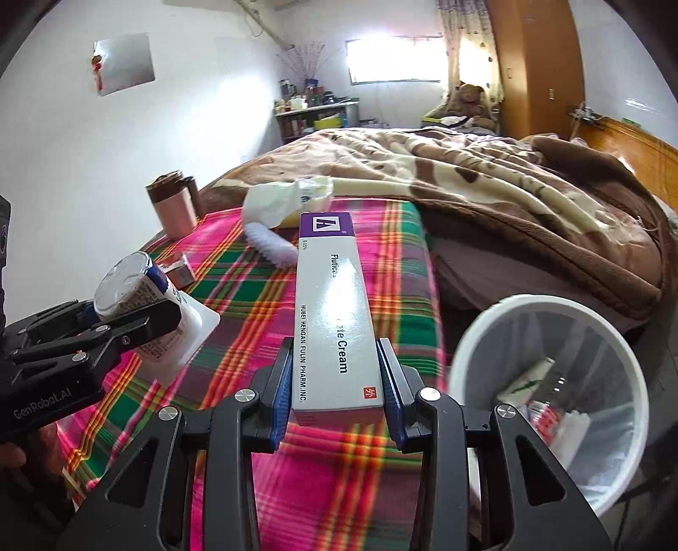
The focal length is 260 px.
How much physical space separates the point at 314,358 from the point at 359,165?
81.5 centimetres

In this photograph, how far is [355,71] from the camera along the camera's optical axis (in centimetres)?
196.8

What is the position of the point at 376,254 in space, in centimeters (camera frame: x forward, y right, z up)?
(32.0, 5.5, 3.4)

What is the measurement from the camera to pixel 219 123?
4.922 feet

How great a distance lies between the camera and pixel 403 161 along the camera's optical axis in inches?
30.43

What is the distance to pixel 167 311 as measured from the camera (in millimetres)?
117

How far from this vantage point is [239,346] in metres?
0.239

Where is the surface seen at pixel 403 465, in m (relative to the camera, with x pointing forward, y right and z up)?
(0.136, 0.047, -0.120)

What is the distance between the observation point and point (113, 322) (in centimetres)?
9.1

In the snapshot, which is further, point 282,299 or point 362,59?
point 362,59

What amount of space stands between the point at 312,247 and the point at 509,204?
0.576 m

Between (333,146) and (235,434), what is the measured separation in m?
1.291

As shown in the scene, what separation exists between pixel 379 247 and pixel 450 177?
467 mm

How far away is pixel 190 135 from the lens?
1302 mm

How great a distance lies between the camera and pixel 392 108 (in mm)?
2129

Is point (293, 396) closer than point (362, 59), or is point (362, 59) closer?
point (293, 396)

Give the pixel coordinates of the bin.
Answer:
(551, 381)

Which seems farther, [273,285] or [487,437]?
[273,285]
